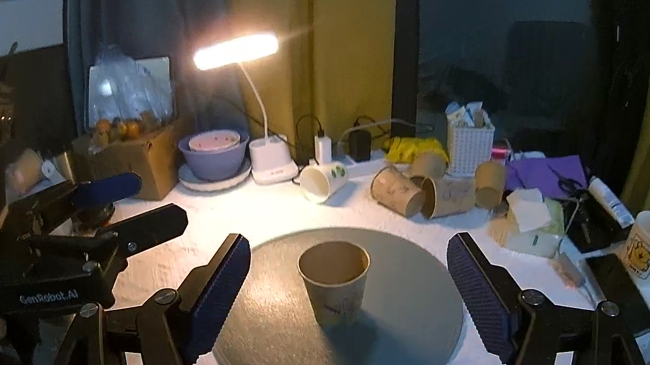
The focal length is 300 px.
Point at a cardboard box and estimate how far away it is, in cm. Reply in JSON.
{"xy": [155, 158], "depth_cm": 50.7}
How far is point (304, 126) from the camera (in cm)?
68.9
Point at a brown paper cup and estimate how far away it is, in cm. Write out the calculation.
Pixel: (394, 190)
Edges: (375, 176), (419, 209)
Apparent size = sqrt((419 - 375)^2 + (209 - 176)^2) = 55 px
Actual size: about 9.9 cm
Depth = focal length * actual size / apparent size = 300 * 9.9 / 55 = 54.0 cm
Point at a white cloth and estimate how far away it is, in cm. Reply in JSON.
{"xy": [257, 212], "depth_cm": 52.5}
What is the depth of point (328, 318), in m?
0.28
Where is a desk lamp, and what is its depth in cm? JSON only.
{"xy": [270, 158], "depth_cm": 66.2}
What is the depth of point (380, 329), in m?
0.29
